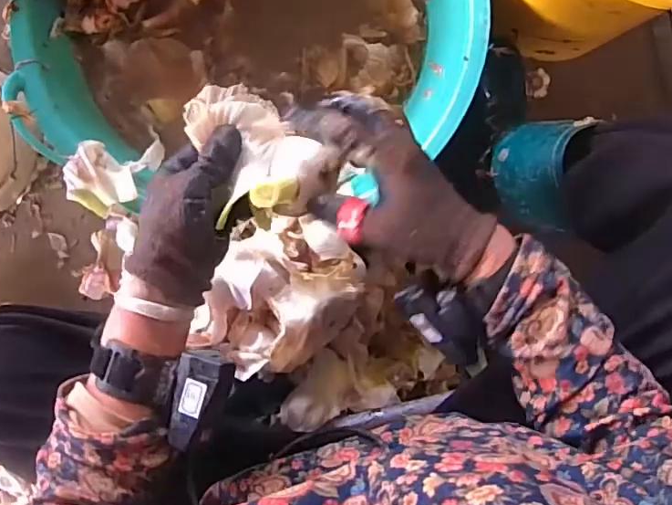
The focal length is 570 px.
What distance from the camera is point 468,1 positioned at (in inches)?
21.56

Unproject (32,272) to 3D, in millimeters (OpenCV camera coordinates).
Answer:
(-438, 39, 735)

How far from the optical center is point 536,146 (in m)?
0.503

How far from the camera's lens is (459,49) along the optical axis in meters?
0.563

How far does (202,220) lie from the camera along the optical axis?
0.366 metres

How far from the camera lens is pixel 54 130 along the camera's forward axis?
53.6 centimetres

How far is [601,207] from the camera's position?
1.446ft

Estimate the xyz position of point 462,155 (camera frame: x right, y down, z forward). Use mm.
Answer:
(150, -111, 643)

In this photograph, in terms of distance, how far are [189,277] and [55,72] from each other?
0.367 metres

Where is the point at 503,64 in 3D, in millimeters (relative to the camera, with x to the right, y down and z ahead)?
(213, -228, 656)

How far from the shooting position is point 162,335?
0.367 metres

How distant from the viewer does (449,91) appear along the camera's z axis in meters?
0.575

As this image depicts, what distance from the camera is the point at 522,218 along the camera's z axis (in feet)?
1.846
